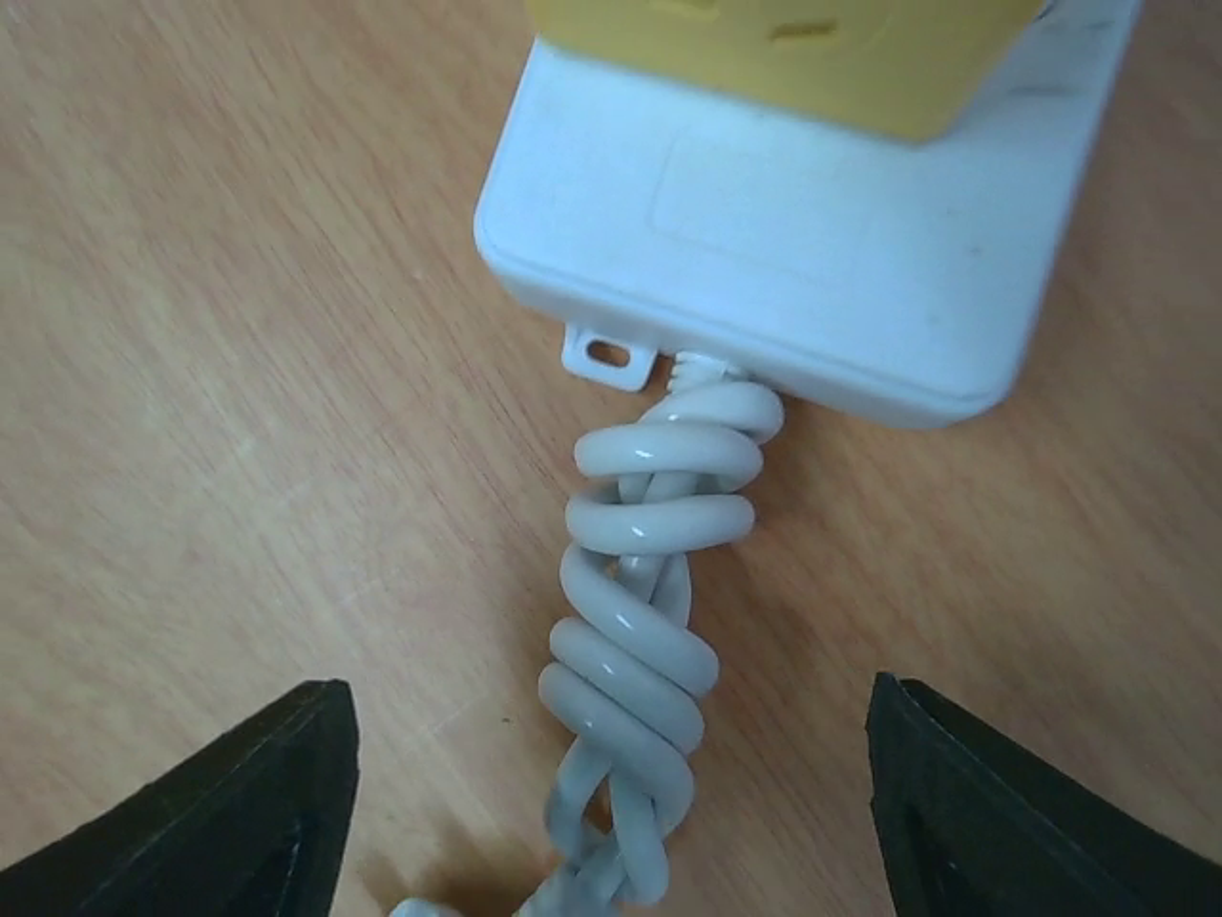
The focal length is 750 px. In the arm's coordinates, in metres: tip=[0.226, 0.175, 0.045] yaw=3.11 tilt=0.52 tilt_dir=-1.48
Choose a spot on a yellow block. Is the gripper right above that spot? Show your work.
Yellow block: pixel (800, 50)
Going straight down, the gripper lands at: (619, 684)
Error right in the image ≈ 0.023 m
Error up in the image ≈ 0.080 m
Image right, in the arm's axes = (cos(yaw), sin(yaw)) = (cos(3.11), sin(3.11)) = (-1.000, 0.032)
Image up, in the arm's axes = (-sin(yaw), cos(yaw)) = (-0.032, -1.000)
Move = error right × image right + error up × image up = 0.023 × (-1.000, 0.032) + 0.080 × (-0.032, -1.000) = (-0.026, -0.079) m
Goal = tip + move = (0.226, 0.175) + (-0.026, -0.079) = (0.200, 0.096) m
Length of the move = √((-0.026)² + (-0.079)²) = 0.083 m
Lined up (within 0.02 m)? 0.083 ≥ 0.02, so no
